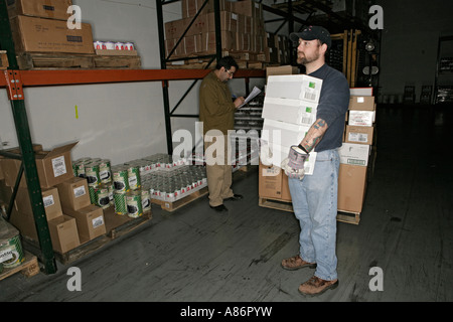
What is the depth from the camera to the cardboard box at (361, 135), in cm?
382.4
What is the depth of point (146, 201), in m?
4.031
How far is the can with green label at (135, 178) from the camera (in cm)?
406.4
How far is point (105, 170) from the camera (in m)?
4.014
